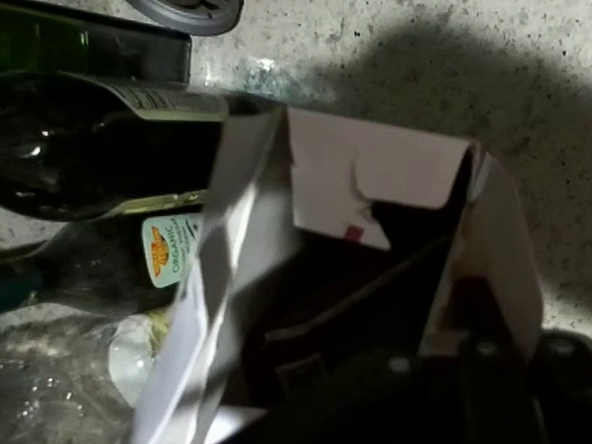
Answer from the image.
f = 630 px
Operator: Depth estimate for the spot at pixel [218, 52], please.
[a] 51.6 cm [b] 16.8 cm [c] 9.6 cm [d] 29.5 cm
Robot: a
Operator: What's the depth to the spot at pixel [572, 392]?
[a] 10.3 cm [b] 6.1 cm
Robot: a
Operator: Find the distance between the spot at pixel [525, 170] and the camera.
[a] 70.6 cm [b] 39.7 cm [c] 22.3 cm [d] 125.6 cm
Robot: b
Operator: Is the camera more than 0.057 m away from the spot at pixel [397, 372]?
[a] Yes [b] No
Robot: a
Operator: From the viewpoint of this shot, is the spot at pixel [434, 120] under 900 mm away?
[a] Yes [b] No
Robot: a
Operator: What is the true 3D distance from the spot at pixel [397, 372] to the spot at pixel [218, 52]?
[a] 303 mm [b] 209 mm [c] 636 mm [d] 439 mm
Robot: d
